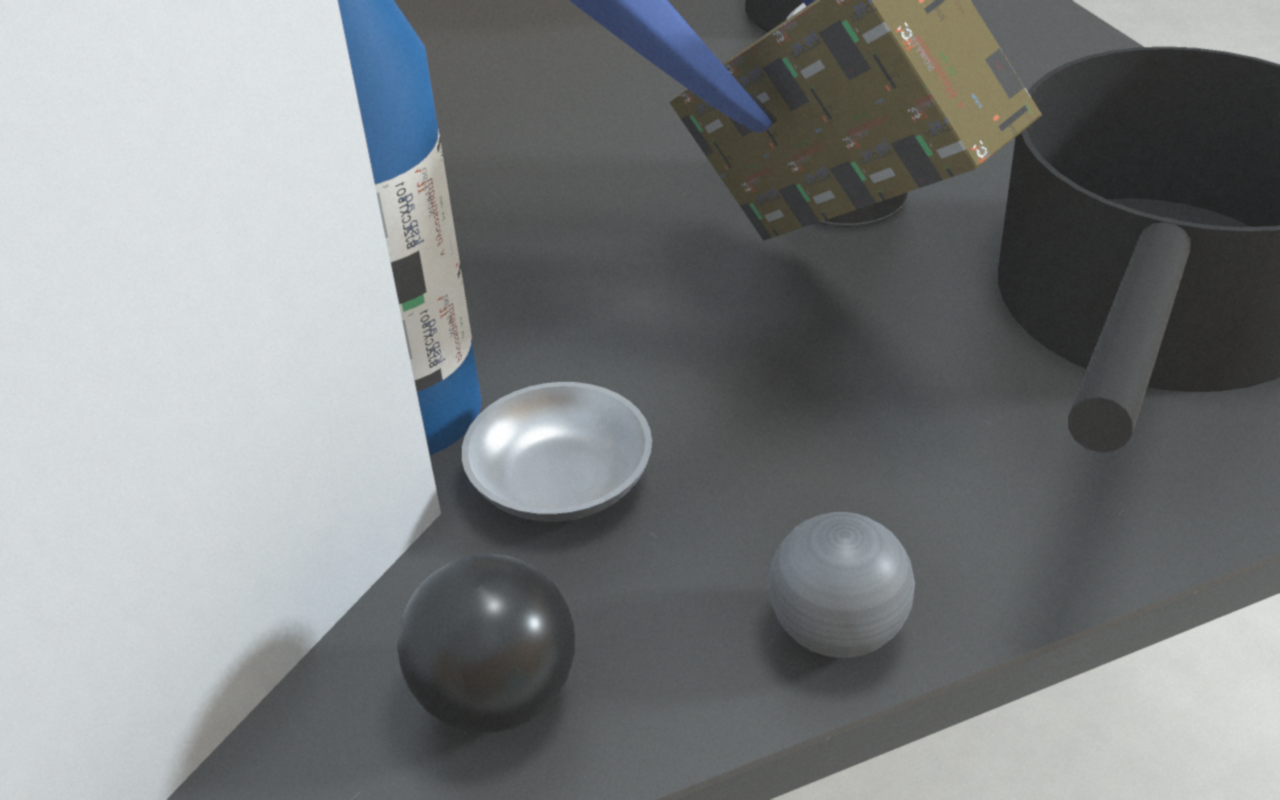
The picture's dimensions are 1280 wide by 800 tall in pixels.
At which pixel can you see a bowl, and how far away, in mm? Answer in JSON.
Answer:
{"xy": [557, 450], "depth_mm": 629}

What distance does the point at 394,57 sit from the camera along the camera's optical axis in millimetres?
519

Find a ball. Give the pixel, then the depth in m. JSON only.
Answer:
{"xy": [841, 584], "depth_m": 0.502}

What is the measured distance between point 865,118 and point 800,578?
191 mm

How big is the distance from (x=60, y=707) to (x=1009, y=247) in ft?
1.589

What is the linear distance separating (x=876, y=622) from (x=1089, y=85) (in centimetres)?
35.7

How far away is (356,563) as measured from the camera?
1.842 ft

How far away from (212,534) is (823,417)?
0.967 ft

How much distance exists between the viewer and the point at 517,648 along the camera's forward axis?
1.574 ft

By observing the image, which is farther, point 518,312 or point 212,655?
point 518,312

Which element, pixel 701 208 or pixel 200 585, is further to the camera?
pixel 701 208

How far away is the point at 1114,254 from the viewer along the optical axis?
24.18 inches

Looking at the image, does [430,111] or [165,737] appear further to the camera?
[430,111]

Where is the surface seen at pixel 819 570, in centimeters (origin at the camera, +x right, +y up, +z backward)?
(6.7, -6.4, -50.6)

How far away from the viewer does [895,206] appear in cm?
76.1

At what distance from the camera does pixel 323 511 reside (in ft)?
1.738

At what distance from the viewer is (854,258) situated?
739 mm

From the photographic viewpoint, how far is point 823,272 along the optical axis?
0.731 m

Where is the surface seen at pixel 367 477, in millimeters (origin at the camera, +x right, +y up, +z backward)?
(-111, -32, -548)
